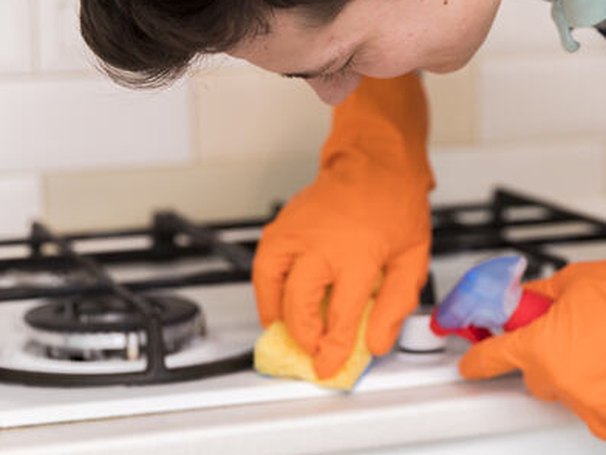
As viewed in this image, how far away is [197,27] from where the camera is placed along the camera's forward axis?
88 centimetres

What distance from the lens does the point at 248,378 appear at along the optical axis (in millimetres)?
1085

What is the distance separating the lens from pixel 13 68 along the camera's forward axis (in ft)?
4.90

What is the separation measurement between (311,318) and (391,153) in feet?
0.74

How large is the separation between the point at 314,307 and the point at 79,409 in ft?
0.63

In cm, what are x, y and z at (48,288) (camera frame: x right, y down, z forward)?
(-20, 5, 116)

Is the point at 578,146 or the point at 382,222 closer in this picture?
the point at 382,222

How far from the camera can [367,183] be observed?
1.21 m

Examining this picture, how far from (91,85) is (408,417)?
0.64 m

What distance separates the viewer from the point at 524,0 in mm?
1637

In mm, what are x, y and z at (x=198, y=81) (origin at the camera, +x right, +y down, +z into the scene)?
(-108, -152, 1531)

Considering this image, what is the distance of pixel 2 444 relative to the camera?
0.95 metres

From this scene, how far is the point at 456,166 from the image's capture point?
165 cm

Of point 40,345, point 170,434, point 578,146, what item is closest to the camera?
point 170,434

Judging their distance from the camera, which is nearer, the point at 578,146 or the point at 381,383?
the point at 381,383

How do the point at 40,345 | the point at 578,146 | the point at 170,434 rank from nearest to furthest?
1. the point at 170,434
2. the point at 40,345
3. the point at 578,146

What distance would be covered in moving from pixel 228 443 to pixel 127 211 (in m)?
0.61

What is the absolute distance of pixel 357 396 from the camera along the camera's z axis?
1053 mm

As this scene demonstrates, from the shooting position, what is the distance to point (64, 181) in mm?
1523

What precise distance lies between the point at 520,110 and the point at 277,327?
0.65 meters

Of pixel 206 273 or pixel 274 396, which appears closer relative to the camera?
pixel 274 396

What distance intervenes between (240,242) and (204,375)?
14.2 inches

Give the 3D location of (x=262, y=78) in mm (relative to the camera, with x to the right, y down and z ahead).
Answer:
(-44, -159, 1569)
